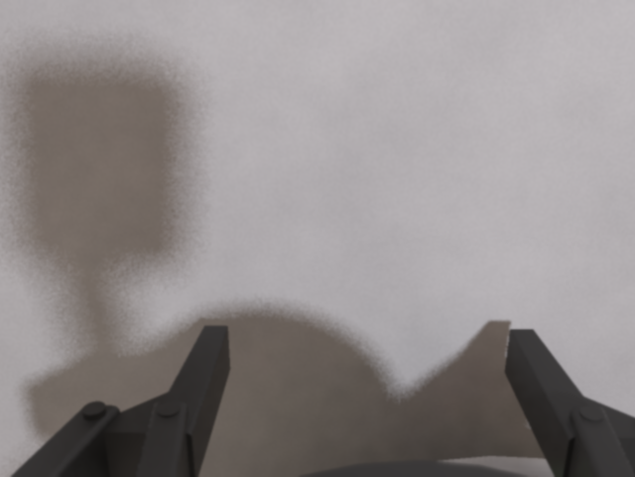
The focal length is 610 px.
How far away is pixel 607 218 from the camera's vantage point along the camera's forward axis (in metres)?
0.160

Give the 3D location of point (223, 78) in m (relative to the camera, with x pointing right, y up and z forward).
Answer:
(-0.023, 0.039, 0.148)

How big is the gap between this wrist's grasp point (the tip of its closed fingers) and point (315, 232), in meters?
0.035

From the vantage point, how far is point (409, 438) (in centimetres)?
18.9

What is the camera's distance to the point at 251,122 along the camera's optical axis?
15.2cm

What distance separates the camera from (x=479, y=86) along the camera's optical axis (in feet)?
0.485

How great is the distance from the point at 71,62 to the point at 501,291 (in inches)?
4.97

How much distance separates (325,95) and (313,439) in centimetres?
10.5

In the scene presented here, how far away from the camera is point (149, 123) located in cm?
15.3

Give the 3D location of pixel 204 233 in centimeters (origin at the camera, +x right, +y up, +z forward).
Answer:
(-3.0, 0.1, 16.4)

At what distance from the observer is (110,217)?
0.163 metres

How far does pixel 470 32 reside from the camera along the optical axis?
0.143 meters

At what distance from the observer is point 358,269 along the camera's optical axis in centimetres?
16.7

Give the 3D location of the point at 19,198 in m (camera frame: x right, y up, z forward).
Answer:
(-0.078, 0.011, 0.161)

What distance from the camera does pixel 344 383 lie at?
7.13 inches

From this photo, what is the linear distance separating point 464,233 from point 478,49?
0.047 metres

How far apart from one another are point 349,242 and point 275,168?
28 mm

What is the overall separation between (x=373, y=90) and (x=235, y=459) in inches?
4.78

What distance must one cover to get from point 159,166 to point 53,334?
61 millimetres
